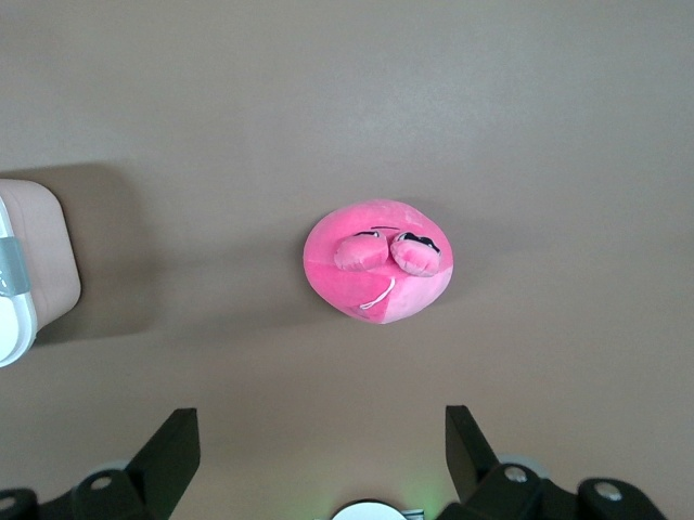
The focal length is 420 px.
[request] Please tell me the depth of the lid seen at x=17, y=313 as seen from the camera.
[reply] 47.2 centimetres
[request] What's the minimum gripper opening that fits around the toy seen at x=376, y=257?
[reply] 17.9 centimetres
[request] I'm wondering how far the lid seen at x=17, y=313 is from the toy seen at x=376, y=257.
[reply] 41.3 centimetres
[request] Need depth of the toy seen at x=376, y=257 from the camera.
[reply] 41.7 centimetres
